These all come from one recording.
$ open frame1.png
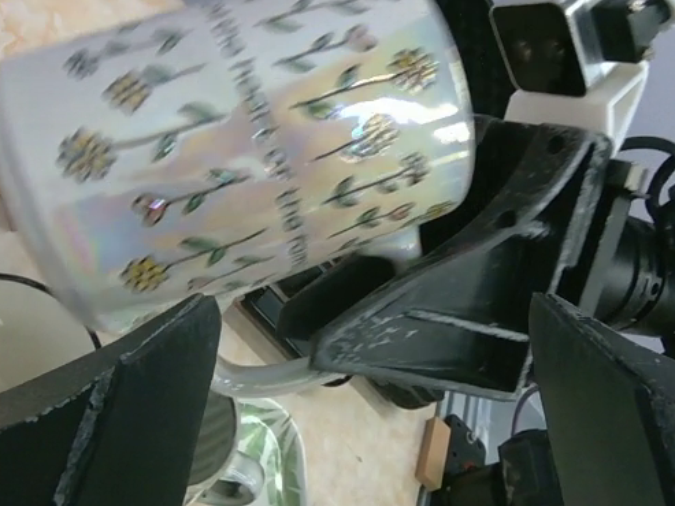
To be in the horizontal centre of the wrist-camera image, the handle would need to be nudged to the right.
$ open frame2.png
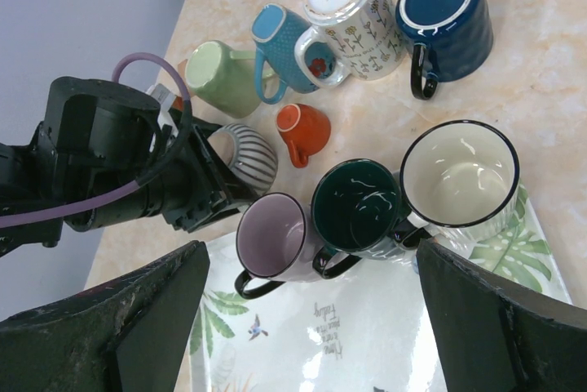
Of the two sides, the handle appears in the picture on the right.
